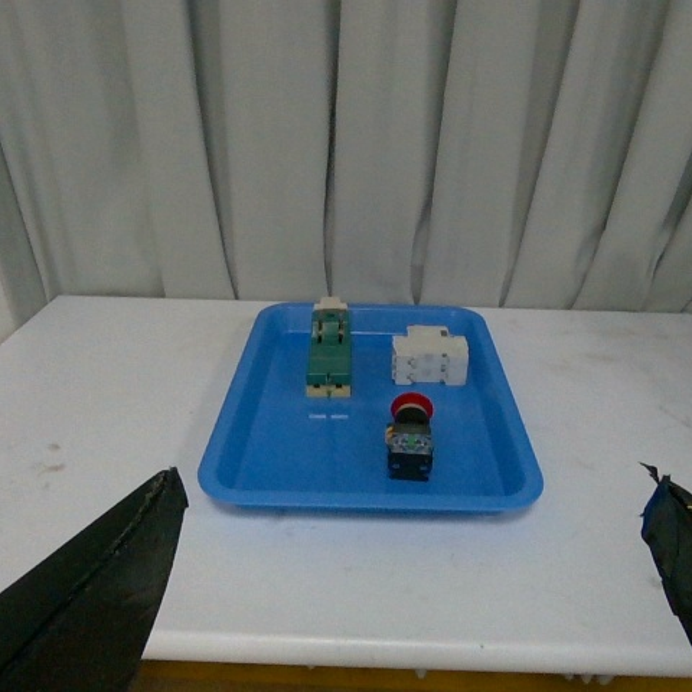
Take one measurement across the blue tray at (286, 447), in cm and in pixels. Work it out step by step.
Actual span ≈ 25.7 cm
Edges: (224, 404), (516, 410)
Span in pixels = √((516 − 224)² + (410 − 404)²) = 292 px
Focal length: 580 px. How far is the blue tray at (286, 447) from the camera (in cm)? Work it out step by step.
Depth = focal length × actual span / span in pixels = 580 × 25.7 / 292 = 51.0 cm
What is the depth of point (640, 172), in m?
0.633
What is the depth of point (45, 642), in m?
0.063
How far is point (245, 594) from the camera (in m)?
0.381
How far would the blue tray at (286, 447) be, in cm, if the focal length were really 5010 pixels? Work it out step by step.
Depth = focal length × actual span / span in pixels = 5010 × 25.7 / 292 = 440.9 cm
